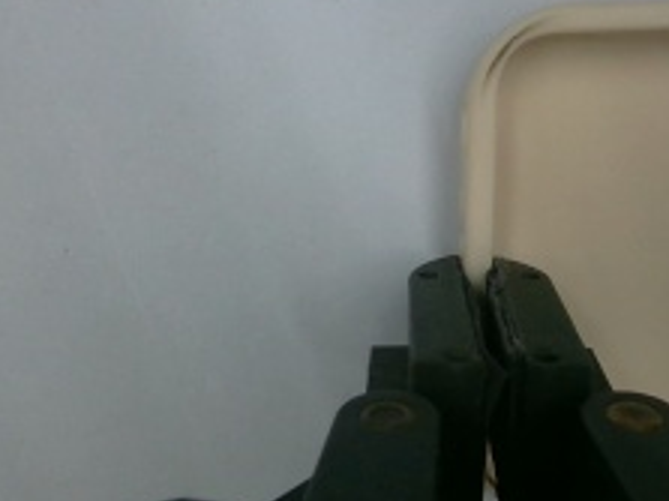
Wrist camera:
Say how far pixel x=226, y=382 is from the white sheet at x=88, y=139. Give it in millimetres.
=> Approx. 46 millimetres.
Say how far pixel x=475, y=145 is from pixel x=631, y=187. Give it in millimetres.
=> Approx. 25 millimetres.
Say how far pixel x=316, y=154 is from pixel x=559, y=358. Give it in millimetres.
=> Approx. 55 millimetres.
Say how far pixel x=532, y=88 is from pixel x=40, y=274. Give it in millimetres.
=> Approx. 86 millimetres.
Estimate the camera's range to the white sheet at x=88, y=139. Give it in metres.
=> Approx. 0.112 metres.
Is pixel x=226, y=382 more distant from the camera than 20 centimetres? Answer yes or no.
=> No.
